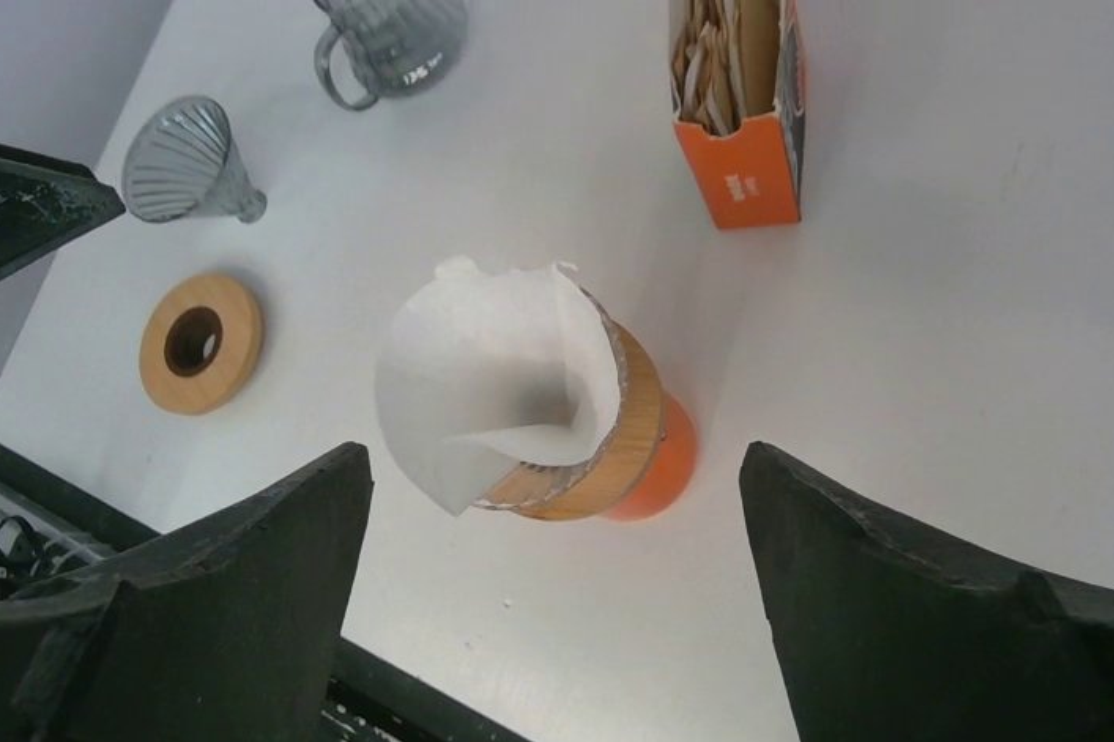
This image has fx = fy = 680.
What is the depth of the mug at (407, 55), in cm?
53.5
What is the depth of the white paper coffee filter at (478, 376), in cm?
26.4
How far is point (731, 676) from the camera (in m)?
0.394
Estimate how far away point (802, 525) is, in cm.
11.2
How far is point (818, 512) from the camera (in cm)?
10.5
